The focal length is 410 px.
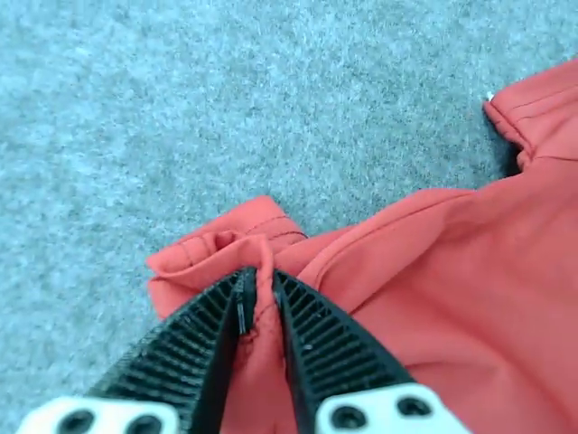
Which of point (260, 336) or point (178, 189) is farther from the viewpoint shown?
point (178, 189)

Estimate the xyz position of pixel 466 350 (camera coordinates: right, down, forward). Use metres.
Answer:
(0.065, 0.047, 0.142)

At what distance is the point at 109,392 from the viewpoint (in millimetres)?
80

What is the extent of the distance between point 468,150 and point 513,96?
2.6 centimetres

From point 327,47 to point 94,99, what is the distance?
0.088 meters

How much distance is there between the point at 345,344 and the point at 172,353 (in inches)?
1.52

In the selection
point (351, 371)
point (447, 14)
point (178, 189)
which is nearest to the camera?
point (351, 371)

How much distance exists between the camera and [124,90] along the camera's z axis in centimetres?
14.4

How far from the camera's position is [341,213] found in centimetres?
15.5

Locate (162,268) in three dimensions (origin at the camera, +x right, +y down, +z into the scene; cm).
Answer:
(-3.6, 1.8, 12.8)

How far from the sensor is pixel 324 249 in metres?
0.133

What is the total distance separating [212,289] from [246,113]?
0.069m

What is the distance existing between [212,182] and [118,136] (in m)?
0.035

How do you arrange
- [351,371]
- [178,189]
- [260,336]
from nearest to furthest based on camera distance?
1. [351,371]
2. [260,336]
3. [178,189]

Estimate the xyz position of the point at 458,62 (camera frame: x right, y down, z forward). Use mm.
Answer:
(75, -62, 171)

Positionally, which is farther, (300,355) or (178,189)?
(178,189)

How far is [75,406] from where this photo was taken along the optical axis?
0.073m

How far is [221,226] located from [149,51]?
6.8cm

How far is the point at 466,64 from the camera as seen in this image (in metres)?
0.172

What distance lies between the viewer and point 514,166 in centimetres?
17.2

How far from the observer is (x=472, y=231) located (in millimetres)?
152

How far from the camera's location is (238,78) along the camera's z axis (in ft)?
0.501

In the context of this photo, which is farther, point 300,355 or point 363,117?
point 363,117
